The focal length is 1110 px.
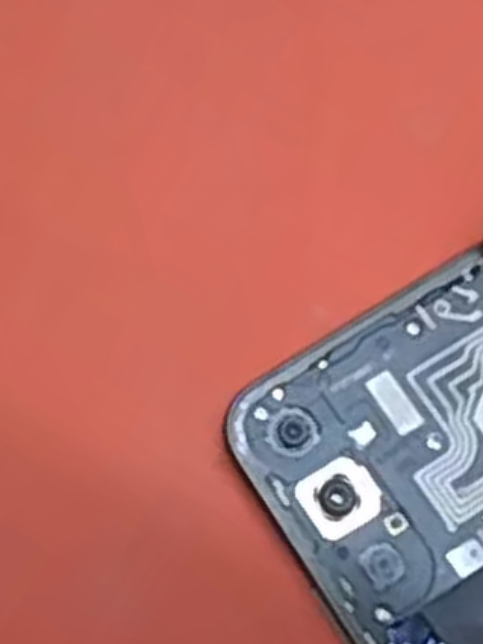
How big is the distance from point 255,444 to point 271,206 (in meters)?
0.055

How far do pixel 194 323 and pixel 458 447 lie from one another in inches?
2.28

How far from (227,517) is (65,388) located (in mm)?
42

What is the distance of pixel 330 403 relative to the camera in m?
0.219

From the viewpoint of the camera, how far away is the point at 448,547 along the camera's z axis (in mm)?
211

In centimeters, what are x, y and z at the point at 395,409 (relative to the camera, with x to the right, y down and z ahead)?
(3.0, 1.7, 21.8)

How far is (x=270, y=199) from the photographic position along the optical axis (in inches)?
9.50

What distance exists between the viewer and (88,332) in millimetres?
228

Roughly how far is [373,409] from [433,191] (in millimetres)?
57

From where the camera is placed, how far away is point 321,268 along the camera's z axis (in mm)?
239

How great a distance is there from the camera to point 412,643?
20.6 cm

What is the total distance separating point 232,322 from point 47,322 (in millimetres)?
38

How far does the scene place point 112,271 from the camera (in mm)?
231

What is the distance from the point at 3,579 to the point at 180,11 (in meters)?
0.129

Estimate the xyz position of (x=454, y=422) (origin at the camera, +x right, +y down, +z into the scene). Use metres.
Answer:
(0.041, 0.019, 0.218)

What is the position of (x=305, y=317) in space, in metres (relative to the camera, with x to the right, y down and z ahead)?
(0.013, -0.001, 0.235)

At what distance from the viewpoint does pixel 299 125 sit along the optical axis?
0.814 feet

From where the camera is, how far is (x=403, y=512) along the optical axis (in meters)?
0.213
